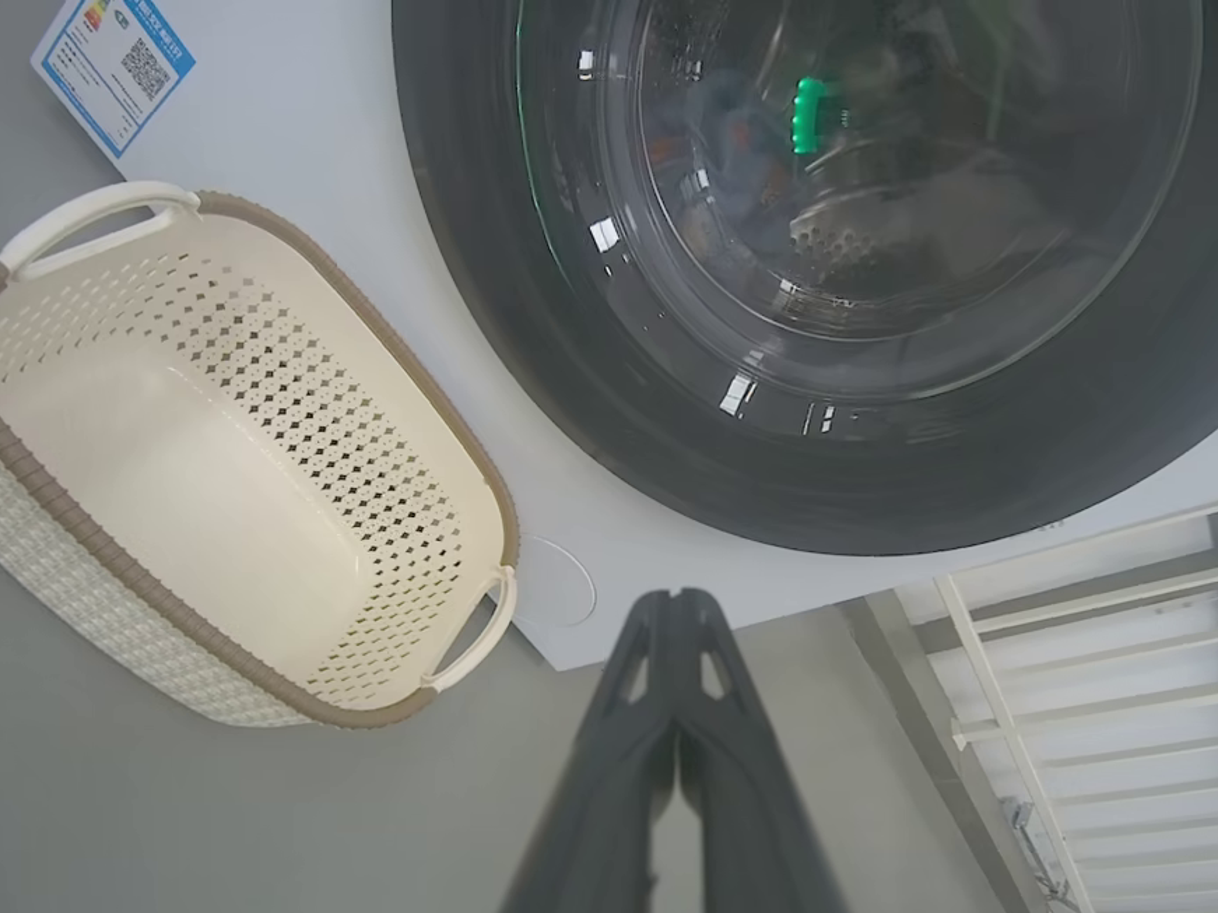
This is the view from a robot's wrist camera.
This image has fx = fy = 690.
Q: Compared to the blue label sticker, does the washing machine @ 884,288 lie to the left or the right in this wrist-camera image?
[A] left [B] right
A: [B]
Q: Tell me: right or left, which way does the basket @ 213,470 have to move to be centred across the width of the photo?
[A] left [B] right
A: [B]
Q: Looking at the gripper camera image, is the basket @ 213,470 narrower than 12cm?
[A] No [B] Yes
A: [A]
Q: Against the washing machine @ 884,288, is the blue label sticker down or up in the picture?
[A] up [B] down
A: [A]
Q: Judging by the image, which way, down or up, should the basket @ 213,470 go to reach the blue label sticker?
[A] up [B] down
A: [A]
